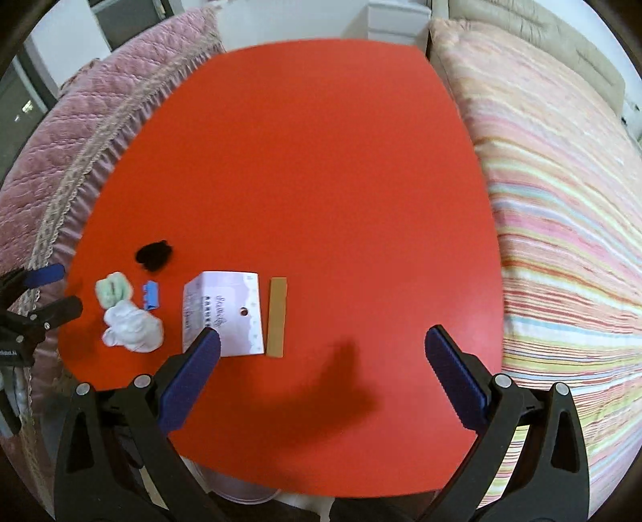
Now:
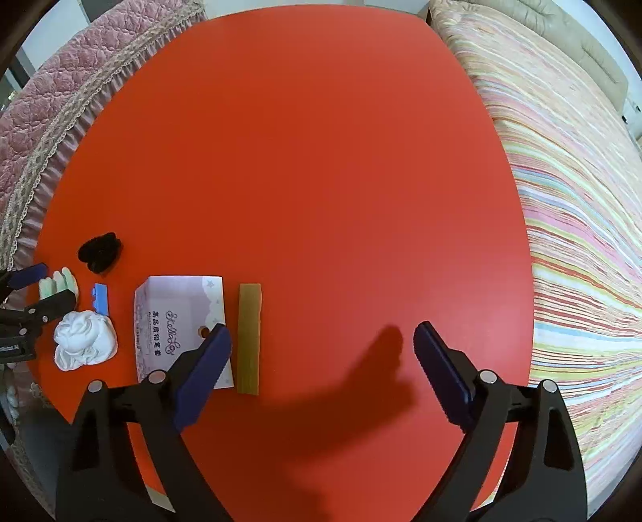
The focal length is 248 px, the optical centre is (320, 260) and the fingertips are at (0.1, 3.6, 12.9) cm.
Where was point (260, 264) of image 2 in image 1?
[285, 264]
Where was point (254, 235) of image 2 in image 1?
[281, 244]
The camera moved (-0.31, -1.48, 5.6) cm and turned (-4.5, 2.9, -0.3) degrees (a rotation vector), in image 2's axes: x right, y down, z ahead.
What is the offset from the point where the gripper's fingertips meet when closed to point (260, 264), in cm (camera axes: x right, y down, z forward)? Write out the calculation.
In image 1: (285, 264)
Lens distortion: small
With the camera's turn undone = (285, 264) rotated by (4.5, -2.9, 0.3) degrees = (272, 244)
Parallax in y = 244 - 264 = -20 px
Pixels from centre = 244 - 260 = -16 px
Depth = (focal length · move down - pixels from centre · move ahead) / parallax = (248 · (-1.48) - (-16) · 5.6) / (-20) = (-367.04 - (-89.6)) / (-20) = -277.44 / (-20) = 13.9 cm
Right of the camera = (x - centre x) · depth / focal length = (260 - 320) · 13.9 / 248 = -3.4 cm
Down from the camera = (y - centre y) · depth / focal length = (264 - 260) · 13.9 / 248 = 0.2 cm
From the fingertips = (right, down, depth) - fingertips = (-3.4, 0.2, 13.9) - (0.1, 3.6, 12.9) = (-3.5, -3.4, 1.0) cm
Is that point where the fingertips would close? no
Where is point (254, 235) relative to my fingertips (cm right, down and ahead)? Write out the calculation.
In image 1: (281, 244)
Lens distortion: small
With the camera's turn undone = (281, 244) rotated by (4.5, -2.9, 0.3) degrees = (268, 224)
Parallax in x = 268 - 254 = 14 px
Pixels from centre = 268 - 320 = -52 px
Depth = (focal length · move right - pixels from centre · move ahead) / parallax = (248 · (-0.31) - (-52) · 5.6) / 14 = (-76.88 - (-291.2)) / 14 = 214.32 / 14 = 15.3 cm
Right of the camera = (x - centre x) · depth / focal length = (254 - 320) · 15.3 / 248 = -4.1 cm
Down from the camera = (y - centre y) · depth / focal length = (235 - 260) · 15.3 / 248 = -1.5 cm
From the fingertips = (right, down, depth) - fingertips = (-4.1, -1.5, 15.3) - (0.1, 3.6, 12.9) = (-4.2, -5.1, 2.4) cm
Is that point where the fingertips would close? no
